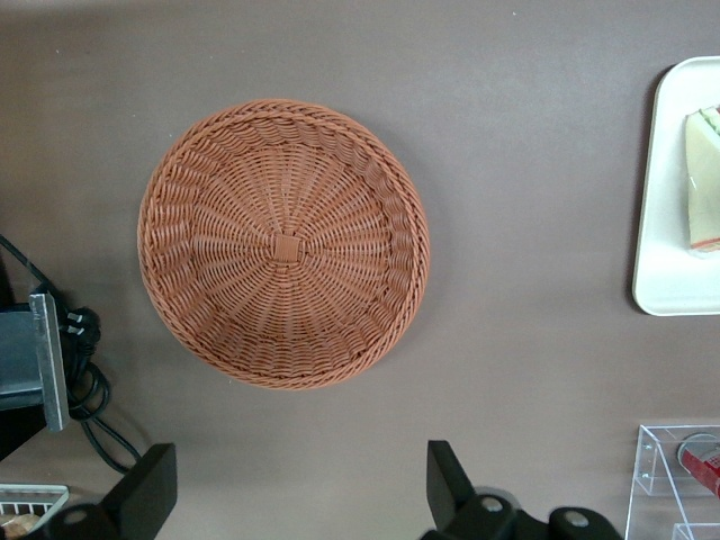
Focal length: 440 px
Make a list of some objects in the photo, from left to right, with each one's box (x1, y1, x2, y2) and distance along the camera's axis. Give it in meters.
1. round wicker basket: [138, 100, 429, 389]; 0.472 m
2. clear acrylic box: [626, 425, 720, 540]; 0.551 m
3. white rectangular plate: [633, 56, 720, 316]; 0.481 m

